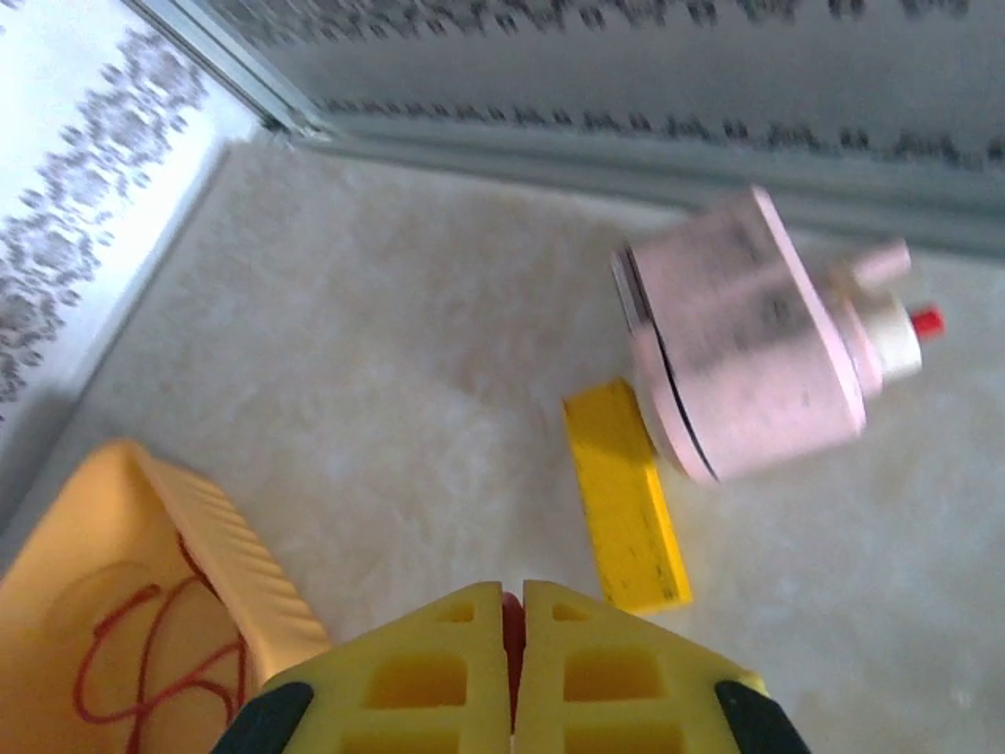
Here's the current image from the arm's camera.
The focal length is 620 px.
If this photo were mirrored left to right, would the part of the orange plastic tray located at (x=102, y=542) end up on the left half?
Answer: no
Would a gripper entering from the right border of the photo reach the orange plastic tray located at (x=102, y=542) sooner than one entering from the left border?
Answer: no
